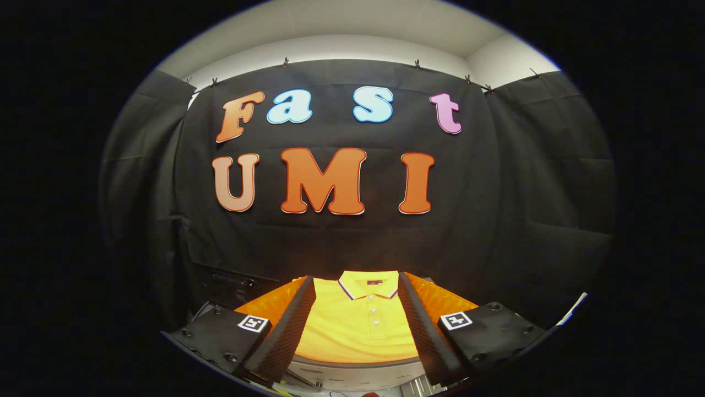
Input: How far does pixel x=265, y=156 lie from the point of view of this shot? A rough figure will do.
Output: Approx. 0.75 metres.
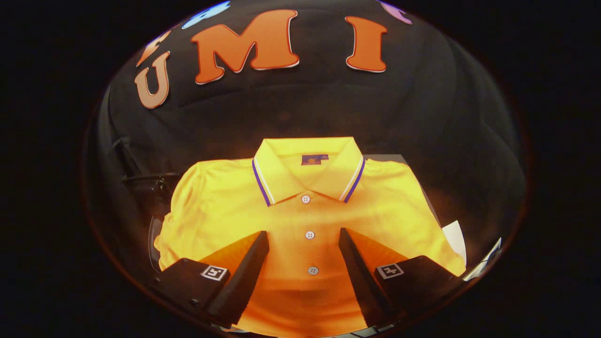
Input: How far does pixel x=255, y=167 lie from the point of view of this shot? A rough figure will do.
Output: Approx. 0.24 metres.
